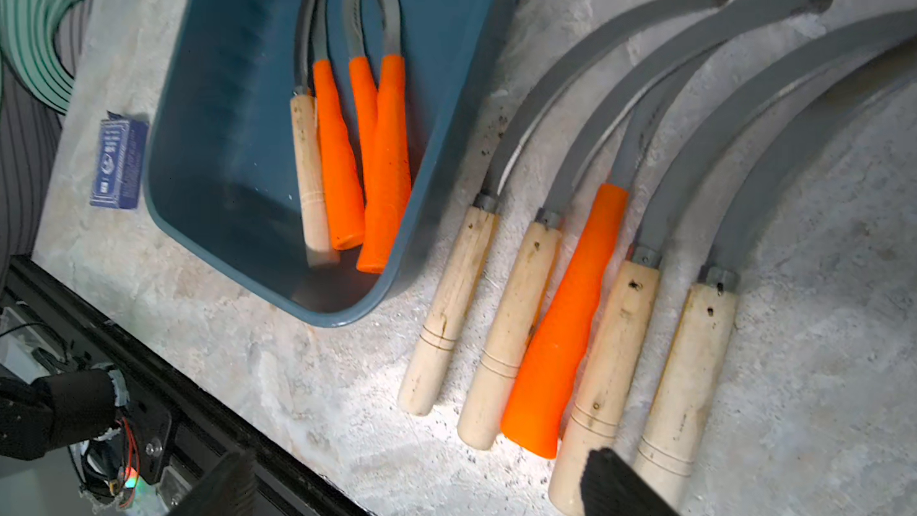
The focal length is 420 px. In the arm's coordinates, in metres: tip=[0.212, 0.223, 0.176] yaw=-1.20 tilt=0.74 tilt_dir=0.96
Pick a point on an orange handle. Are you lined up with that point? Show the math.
Orange handle: pixel (564, 332)
Spot straight below the gripper: (537, 371)
Error right in the picture ~ 0.015 m
Error up in the picture ~ 0.020 m
Picture right, in the arm's axes = (cos(yaw), sin(yaw)) = (cos(-1.20), sin(-1.20)) = (0.362, -0.932)
Picture up, in the arm's axes = (-sin(yaw), cos(yaw)) = (0.932, 0.362)
Move = error right * picture right + error up * picture up = 0.015 * (0.362, -0.932) + 0.020 * (0.932, 0.362) = (0.024, -0.007) m
New position = tip + move = (0.212, 0.223) + (0.024, -0.007) = (0.236, 0.216) m
Length of the move = sqrt(0.024**2 + (-0.007)**2) = 0.025 m
Lined up (within 0.02 m)? 0.025 >= 0.02, so no
